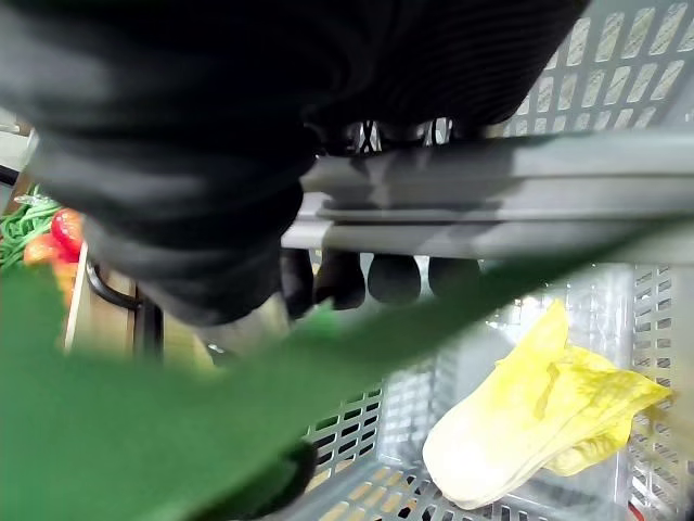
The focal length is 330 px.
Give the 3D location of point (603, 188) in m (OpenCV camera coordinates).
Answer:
(0.060, -0.019, 0.075)

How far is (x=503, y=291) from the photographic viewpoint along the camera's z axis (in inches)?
3.32

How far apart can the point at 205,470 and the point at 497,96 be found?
0.106 meters

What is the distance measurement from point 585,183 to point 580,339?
10.93 inches

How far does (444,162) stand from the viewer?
0.085 meters

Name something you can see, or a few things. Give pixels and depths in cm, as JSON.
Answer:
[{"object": "yellow cabbage", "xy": [522, 418], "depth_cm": 23.9}]

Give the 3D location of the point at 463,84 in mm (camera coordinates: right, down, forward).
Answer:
(26, -39, 68)

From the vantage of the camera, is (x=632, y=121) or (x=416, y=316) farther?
(x=632, y=121)

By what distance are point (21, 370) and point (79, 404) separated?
43 millimetres

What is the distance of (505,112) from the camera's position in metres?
0.082

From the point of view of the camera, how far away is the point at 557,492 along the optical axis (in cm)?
27.2

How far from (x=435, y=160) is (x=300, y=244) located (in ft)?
0.164

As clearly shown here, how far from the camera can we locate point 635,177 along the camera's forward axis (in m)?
0.072

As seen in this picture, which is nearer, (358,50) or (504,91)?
(358,50)

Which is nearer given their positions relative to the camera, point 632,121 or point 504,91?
point 504,91

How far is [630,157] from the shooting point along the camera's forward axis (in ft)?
0.236

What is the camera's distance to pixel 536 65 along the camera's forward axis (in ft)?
0.210

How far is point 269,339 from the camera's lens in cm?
8.6
